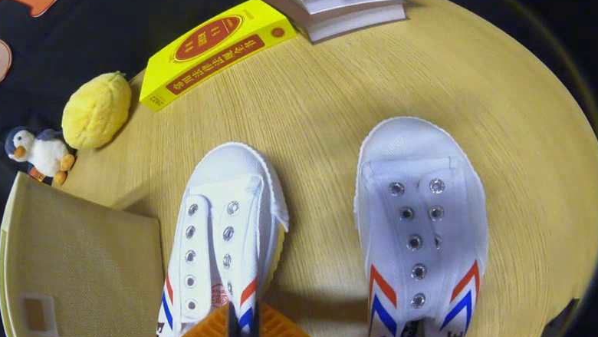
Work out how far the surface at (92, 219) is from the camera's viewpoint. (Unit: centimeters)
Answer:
16.6 centimeters.
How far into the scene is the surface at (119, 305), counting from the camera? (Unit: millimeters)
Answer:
It's about 143 millimeters away.
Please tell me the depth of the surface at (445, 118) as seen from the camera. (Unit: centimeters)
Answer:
Around 20.5 centimeters.
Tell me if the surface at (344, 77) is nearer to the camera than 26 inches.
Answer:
yes
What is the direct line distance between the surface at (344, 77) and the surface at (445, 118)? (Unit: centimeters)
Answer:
About 12.0 centimeters.
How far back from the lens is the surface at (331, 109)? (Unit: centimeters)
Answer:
Its depth is about 24.9 centimeters.
